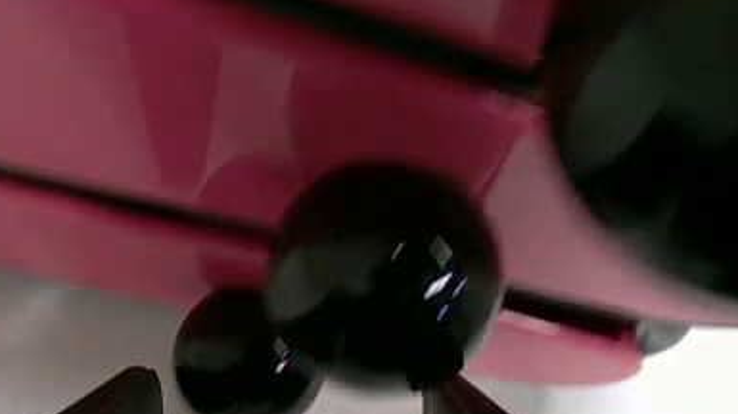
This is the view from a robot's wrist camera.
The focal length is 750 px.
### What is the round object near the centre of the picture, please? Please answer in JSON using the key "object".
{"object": "knob"}

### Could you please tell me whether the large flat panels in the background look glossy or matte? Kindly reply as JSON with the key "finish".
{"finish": "glossy"}

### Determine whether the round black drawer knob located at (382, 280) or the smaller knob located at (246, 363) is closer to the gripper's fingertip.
the smaller knob

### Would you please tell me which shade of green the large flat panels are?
They're pinkish red, not green.

